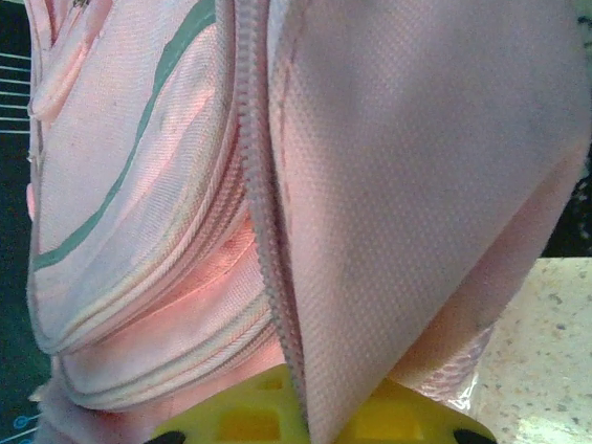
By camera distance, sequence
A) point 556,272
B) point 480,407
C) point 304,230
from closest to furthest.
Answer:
point 304,230 → point 556,272 → point 480,407

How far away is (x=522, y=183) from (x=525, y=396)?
0.412 ft

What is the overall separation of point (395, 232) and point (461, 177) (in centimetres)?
1.6

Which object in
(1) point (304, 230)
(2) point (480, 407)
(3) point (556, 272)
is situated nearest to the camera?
(1) point (304, 230)

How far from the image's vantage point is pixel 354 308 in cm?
6.3

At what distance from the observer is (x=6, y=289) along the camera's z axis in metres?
0.610

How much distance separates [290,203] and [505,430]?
0.528 ft

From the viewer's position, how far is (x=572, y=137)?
0.251 feet

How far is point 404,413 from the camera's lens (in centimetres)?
6.7

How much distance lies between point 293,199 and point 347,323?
21 millimetres

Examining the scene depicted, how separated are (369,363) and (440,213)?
0.027 meters

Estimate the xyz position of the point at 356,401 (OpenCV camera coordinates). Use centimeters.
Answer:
(1.0, 2.9, 6.4)

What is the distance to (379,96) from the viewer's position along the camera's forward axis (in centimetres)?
6.7

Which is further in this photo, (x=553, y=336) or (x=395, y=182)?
(x=553, y=336)

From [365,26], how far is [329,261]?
0.039m

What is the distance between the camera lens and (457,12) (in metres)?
0.072

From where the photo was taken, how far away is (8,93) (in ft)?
2.026

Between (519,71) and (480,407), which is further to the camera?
(480,407)

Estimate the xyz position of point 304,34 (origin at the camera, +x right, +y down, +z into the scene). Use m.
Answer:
(0.001, -0.029, 0.065)

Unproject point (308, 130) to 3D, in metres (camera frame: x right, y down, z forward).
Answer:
(0.002, -0.014, 0.064)

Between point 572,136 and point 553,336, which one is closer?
point 572,136

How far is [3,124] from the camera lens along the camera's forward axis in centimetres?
61.2

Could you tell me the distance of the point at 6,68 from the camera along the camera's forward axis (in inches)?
24.26
